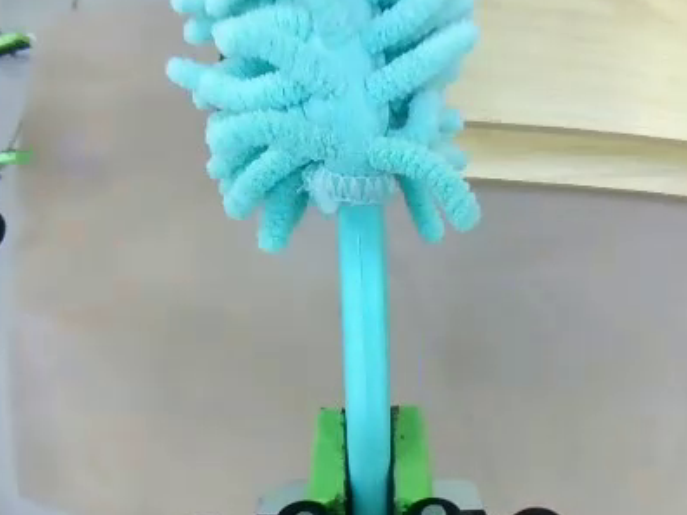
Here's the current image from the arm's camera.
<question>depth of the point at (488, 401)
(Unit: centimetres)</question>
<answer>Depth: 57.8 centimeters.</answer>
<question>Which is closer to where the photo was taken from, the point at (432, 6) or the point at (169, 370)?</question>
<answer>The point at (432, 6) is nearer.</answer>
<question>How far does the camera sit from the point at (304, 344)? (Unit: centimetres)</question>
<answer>Maybe 60.9 centimeters.</answer>
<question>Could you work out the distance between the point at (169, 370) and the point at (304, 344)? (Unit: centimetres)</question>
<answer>The distance is about 15.2 centimeters.</answer>
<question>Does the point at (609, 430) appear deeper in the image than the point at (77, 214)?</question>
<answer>no</answer>
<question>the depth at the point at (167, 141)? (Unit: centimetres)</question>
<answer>63.1 centimeters or so.</answer>
